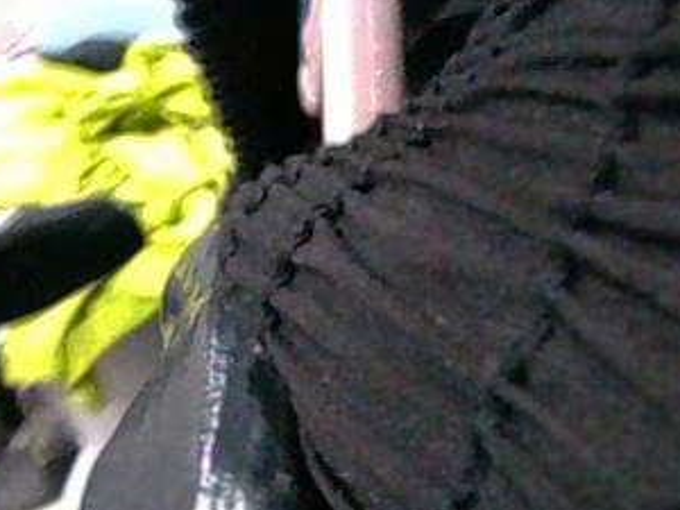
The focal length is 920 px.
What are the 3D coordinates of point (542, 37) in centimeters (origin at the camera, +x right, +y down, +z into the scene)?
(1.3, -1.4, 5.9)

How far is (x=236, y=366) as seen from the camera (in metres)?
0.062

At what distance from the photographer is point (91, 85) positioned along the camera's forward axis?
692 mm

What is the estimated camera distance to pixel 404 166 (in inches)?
2.43

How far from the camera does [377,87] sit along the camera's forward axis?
0.234 feet

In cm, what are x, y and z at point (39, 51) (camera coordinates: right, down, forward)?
(-26.6, -18.0, 78.0)

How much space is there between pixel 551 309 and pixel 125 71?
698 millimetres

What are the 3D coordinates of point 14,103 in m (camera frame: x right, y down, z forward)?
(-0.249, -0.116, 0.676)

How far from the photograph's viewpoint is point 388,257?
6.1 centimetres

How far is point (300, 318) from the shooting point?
63mm

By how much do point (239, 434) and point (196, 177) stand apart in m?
0.544

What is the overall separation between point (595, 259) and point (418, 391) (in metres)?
0.013

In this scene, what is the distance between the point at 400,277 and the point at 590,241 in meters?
0.012

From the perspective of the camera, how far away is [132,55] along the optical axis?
28.16 inches

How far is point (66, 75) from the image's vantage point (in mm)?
689

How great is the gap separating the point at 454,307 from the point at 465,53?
0.057 ft

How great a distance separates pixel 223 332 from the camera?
0.213ft
